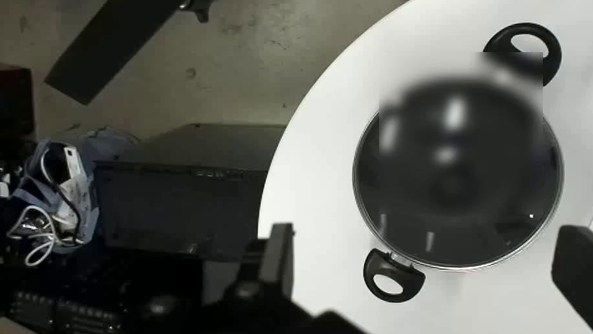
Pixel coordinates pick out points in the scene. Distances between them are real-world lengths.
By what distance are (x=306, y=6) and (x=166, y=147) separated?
2.033ft

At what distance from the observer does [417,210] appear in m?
0.657

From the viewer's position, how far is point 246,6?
1.580 meters

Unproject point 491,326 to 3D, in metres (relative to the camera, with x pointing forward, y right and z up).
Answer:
(0.722, 0.308, -0.251)

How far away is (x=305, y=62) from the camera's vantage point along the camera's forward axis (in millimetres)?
1569

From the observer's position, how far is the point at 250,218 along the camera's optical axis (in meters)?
1.126

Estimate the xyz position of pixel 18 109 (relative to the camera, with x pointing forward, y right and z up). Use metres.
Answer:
(1.887, -1.038, 0.212)

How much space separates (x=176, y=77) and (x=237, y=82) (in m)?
0.229

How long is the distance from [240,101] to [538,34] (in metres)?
1.185

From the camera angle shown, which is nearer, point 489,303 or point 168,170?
point 489,303

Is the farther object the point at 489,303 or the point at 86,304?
the point at 86,304

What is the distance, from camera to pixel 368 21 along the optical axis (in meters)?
1.487

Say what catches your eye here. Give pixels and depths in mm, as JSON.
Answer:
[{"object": "lid", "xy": [455, 241], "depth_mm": 615}]

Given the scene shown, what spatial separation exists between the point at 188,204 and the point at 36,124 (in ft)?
3.670

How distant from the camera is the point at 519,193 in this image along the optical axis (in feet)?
1.969

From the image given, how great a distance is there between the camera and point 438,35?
64.2 centimetres

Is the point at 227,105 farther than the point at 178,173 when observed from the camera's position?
Yes

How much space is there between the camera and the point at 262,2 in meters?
1.562
